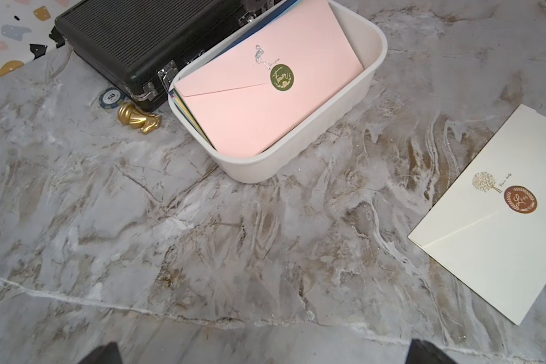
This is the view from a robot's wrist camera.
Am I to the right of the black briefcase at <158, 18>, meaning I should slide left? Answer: Yes
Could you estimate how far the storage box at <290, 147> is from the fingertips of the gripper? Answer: 243 millimetres from the fingertips.
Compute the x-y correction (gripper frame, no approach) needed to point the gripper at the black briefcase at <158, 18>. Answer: The gripper should go 144 millimetres left and 100 millimetres up.
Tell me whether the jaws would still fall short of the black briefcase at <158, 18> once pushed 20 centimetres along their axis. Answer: Yes
